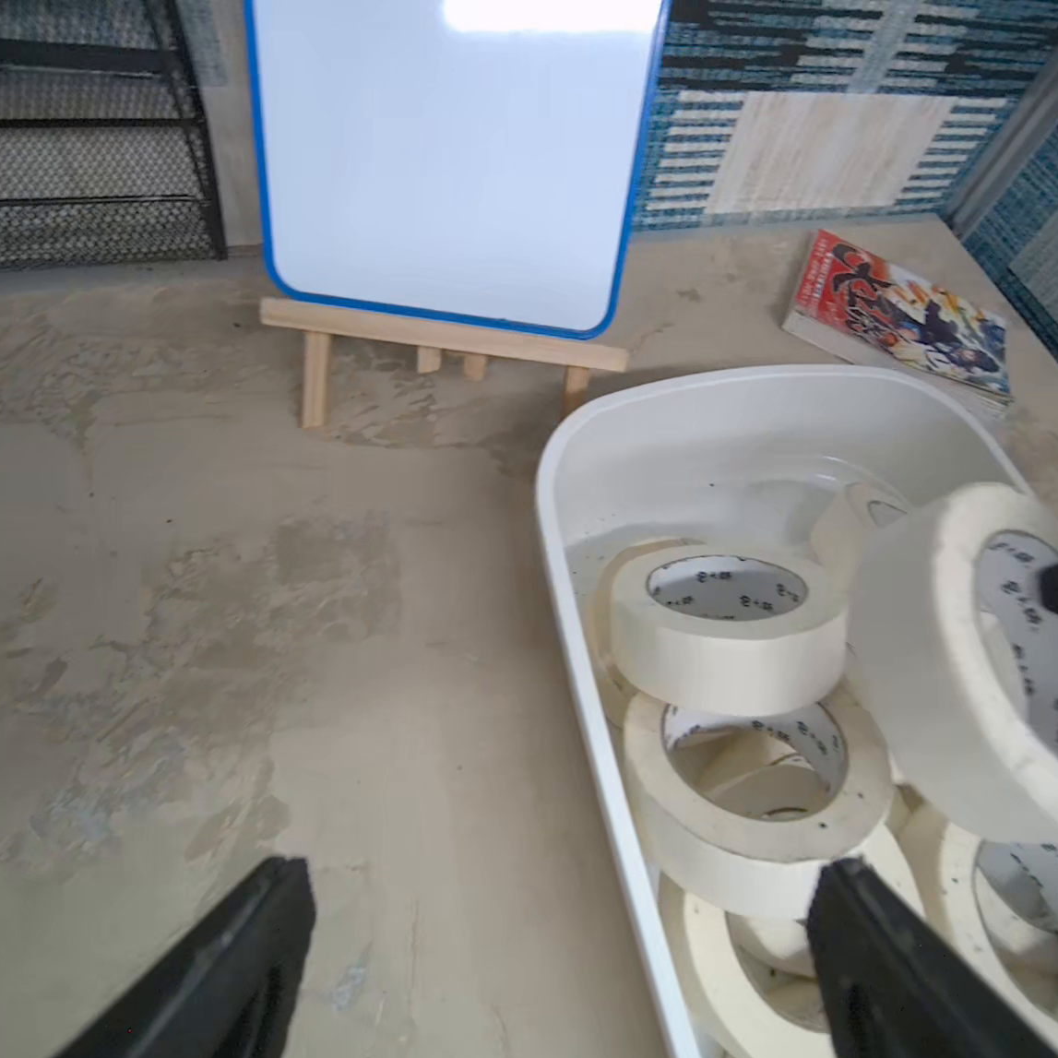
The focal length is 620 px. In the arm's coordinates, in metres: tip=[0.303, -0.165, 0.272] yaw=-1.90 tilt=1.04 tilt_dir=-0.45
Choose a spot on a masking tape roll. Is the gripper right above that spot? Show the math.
Masking tape roll: at (917, 671)
Going straight down, the gripper lands at: (471, 931)
Gap right in the image ≈ 0.129 m
Gap up in the image ≈ 0.064 m
Image right, in the arm's axes = (cos(yaw), sin(yaw)) = (cos(-1.90), sin(-1.90)) = (-0.323, -0.946)
Image up, in the arm's axes = (-sin(yaw), cos(yaw)) = (0.946, -0.323)
Move = gap right · image right + gap up · image up = 0.129 · (-0.323, -0.946) + 0.064 · (0.946, -0.323) = (0.019, -0.143) m
New position = tip + move = (0.303, -0.165) + (0.019, -0.143) = (0.322, -0.308) m
Length of the move = √(0.019² + (-0.143)²) = 0.144 m
Lined up (within 0.02 m)? 0.144 ≥ 0.02, so no
